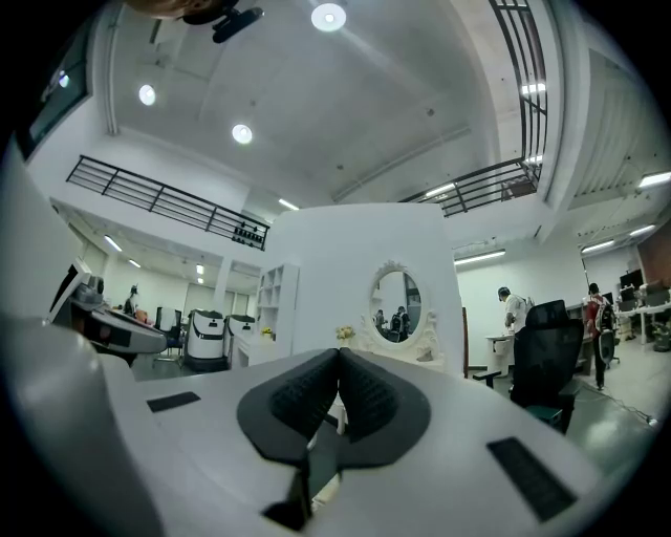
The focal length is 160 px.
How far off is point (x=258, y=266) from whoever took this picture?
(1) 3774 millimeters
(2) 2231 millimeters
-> 1
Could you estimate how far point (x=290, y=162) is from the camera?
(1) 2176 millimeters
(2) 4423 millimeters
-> 2
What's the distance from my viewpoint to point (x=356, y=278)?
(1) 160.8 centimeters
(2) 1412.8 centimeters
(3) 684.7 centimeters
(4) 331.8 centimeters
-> 1
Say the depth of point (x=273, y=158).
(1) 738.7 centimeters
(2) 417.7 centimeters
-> 2
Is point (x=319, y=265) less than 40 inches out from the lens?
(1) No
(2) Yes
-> 1
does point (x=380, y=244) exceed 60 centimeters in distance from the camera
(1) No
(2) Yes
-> 2
